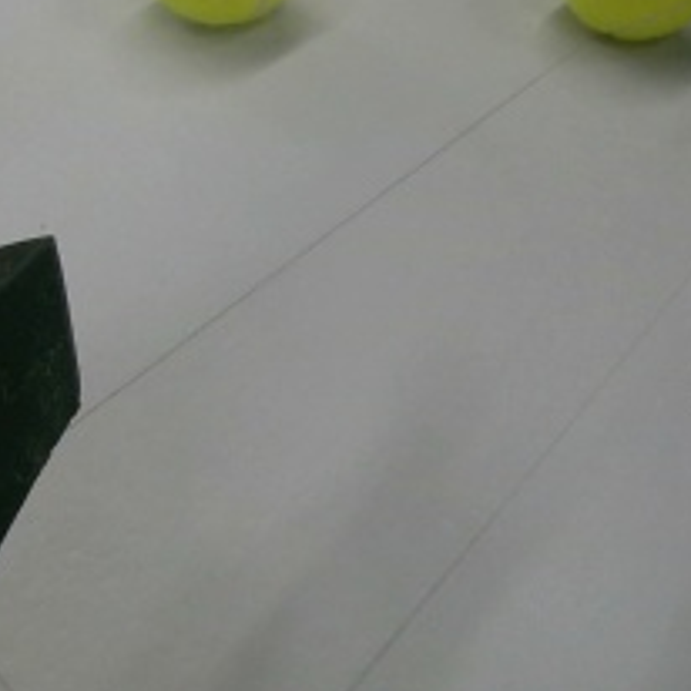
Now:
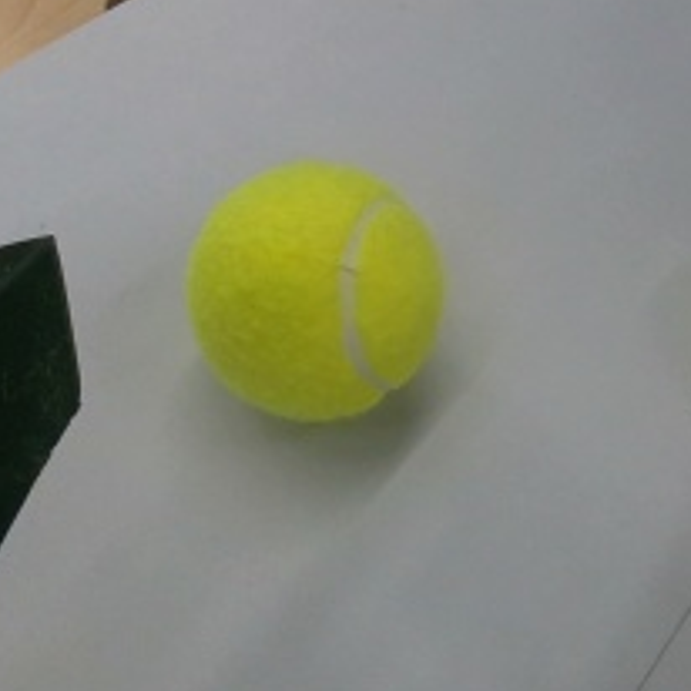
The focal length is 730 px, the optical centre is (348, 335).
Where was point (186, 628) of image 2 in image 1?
[114, 122]
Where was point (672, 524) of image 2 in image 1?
[464, 93]
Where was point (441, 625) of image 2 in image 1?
[293, 128]
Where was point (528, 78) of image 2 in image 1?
out of view
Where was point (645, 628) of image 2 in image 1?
[436, 135]
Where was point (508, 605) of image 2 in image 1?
[342, 121]
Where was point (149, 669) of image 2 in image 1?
[86, 138]
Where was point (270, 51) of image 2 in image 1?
out of view
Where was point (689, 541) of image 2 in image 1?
[474, 100]
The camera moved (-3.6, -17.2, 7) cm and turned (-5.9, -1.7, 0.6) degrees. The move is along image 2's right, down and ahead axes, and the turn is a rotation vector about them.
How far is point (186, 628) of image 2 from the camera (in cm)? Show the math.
In image 1: (114, 122)
Lens distortion: small
Without the rotation = (114, 122) rotated by (5.9, 1.7, -0.6) degrees = (127, 42)
Parallax in y = 42 − 628 = -586 px
Pixels from centre = 42 − 335 = -293 px
Depth = (focal length × move down − pixels from centre × move ahead) ÷ parallax = (730 × (-17.2) − (-293) × 7) ÷ (-586) = (-12556 − (-2051)) ÷ (-586) = -10505 ÷ (-586) = 17.9 cm
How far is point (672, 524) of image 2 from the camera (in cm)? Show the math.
In image 1: (464, 93)
Lens distortion: small
Without the rotation = (464, 93) rotated by (5.9, 1.7, -0.6) degrees = (489, 3)
Parallax in y = 3 − 524 = -521 px
Pixels from centre = 3 − 335 = -332 px
Depth = (focal length × move down − pixels from centre × move ahead) ÷ parallax = (730 × (-17.2) − (-332) × 7) ÷ (-521) = (-12556 − (-2324)) ÷ (-521) = -10232 ÷ (-521) = 19.6 cm
